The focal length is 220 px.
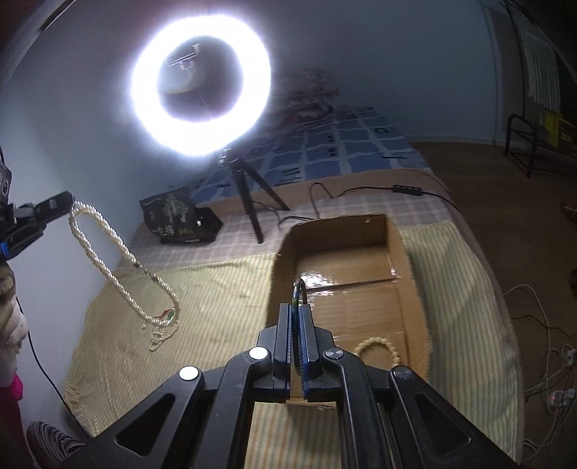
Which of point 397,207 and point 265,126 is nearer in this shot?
point 397,207

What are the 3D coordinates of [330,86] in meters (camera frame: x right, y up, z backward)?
(0.197, 0.796, -0.845)

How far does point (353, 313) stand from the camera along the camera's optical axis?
0.290 meters

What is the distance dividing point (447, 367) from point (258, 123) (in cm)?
121.2

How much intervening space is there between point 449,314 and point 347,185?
0.390 meters

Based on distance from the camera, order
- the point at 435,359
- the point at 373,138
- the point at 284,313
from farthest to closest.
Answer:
the point at 373,138 → the point at 435,359 → the point at 284,313

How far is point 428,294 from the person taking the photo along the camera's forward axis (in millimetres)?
269

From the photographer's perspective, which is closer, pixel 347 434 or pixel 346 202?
pixel 347 434

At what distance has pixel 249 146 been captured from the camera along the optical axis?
107.2cm

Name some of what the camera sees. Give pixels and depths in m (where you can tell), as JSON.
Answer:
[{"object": "long white pearl necklace", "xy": [108, 249]}, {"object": "thin dark bangle", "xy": [298, 289]}, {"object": "open cardboard box", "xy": [397, 245], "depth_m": 0.290}, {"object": "cream bead bracelet", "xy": [379, 348]}, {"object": "small pearl strand", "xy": [162, 334]}]

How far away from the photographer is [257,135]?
107.0 centimetres

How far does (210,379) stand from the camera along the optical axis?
6.8 cm

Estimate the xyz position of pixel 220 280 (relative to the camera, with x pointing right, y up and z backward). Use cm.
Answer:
(-13.5, -5.7, -41.3)

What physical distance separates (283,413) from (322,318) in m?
0.143

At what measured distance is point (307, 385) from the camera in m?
0.068

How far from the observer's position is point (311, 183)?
0.582 m

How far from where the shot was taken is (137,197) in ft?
2.325

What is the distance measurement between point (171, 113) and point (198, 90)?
7.2 cm
